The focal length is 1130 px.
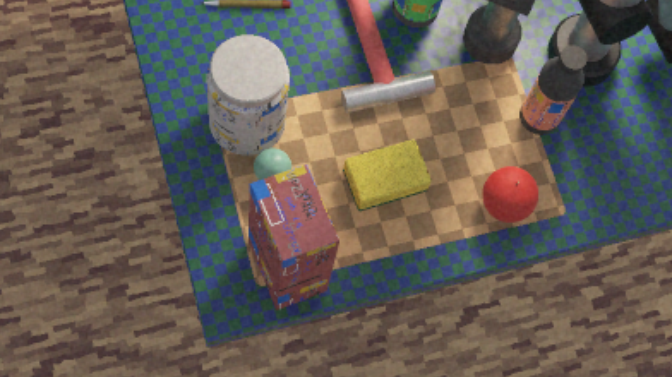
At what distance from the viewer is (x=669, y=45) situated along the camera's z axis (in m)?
1.315

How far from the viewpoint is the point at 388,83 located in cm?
134.5

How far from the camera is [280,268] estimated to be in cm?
112.3

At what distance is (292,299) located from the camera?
124.3 centimetres

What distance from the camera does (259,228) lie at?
1.165m

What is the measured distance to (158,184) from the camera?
77.80 inches

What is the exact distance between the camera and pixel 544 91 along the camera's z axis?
1276 millimetres

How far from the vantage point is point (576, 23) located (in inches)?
52.94
